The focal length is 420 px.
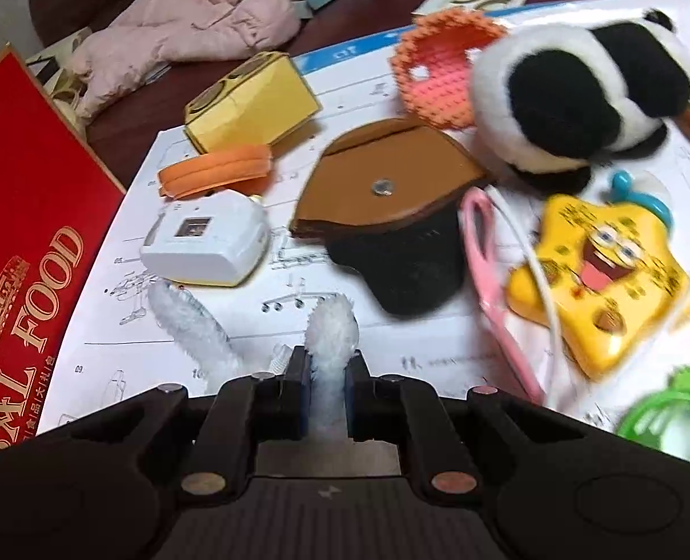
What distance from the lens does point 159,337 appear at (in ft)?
0.952

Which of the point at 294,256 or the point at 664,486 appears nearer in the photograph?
the point at 664,486

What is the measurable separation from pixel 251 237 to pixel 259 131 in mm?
98

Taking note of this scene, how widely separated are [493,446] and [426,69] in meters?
0.306

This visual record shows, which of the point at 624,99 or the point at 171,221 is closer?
the point at 624,99

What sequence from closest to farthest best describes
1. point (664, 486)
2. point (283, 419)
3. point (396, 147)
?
point (664, 486) < point (283, 419) < point (396, 147)

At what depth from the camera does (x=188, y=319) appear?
0.159m

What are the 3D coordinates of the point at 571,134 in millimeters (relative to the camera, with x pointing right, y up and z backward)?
(108, 67, -174)

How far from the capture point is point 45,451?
56 mm

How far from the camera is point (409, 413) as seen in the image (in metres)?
0.083

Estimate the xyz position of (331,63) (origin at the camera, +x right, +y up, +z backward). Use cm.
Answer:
(-1.3, 23.9, -43.0)

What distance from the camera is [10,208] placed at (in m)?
0.277

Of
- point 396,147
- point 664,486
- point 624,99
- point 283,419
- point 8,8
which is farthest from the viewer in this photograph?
point 8,8

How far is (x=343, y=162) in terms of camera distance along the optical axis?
27.4cm

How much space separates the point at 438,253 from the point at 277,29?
1.947 feet

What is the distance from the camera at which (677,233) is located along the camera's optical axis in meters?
0.185

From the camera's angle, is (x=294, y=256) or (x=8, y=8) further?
(x=8, y=8)

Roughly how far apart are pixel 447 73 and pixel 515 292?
203 millimetres

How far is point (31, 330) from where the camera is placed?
0.976 feet

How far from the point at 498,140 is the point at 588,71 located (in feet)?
0.202

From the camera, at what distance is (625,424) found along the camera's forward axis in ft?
0.489

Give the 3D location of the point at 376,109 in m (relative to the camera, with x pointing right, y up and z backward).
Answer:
(0.027, 0.145, -0.345)

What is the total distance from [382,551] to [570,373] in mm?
166
